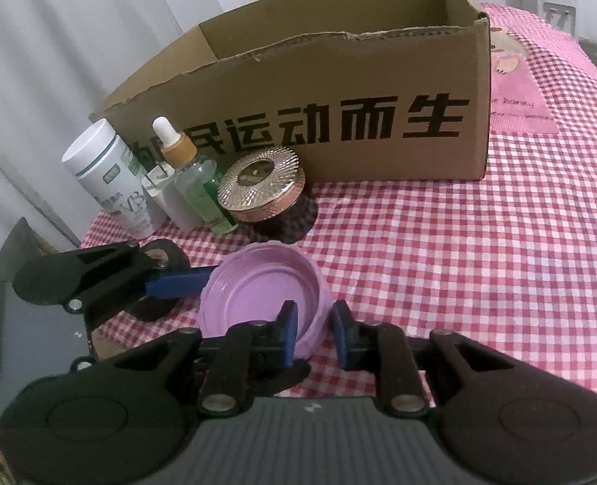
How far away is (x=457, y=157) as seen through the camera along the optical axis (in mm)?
179

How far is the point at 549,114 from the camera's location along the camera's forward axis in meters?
0.20

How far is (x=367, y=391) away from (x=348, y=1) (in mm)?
368

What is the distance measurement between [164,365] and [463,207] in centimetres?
18.5

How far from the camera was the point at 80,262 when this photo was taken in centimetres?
15.4

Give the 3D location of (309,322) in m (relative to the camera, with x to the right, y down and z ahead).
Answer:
(0.005, 0.038, 0.151)

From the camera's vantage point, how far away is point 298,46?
0.478 ft

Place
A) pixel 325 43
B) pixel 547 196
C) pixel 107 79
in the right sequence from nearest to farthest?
pixel 325 43
pixel 547 196
pixel 107 79

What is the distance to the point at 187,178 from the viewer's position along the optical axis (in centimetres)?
20.4

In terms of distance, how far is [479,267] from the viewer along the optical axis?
15.6 centimetres

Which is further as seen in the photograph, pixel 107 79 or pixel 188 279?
pixel 107 79

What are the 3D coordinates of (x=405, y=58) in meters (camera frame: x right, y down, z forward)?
(0.052, -0.092, 0.136)

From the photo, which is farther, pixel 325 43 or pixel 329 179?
pixel 329 179

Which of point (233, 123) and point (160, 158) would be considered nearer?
point (233, 123)

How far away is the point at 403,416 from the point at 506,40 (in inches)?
16.84

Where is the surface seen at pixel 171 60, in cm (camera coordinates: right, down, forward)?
(-15.3, -21.3, 31.5)

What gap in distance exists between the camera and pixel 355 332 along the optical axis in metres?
0.10

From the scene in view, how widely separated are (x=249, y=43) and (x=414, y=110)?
0.985 ft

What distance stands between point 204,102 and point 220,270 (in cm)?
11.2

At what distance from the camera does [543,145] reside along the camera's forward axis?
0.18m

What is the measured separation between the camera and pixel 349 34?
133 millimetres

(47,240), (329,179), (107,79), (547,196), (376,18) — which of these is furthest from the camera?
(107,79)

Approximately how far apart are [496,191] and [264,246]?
152 mm
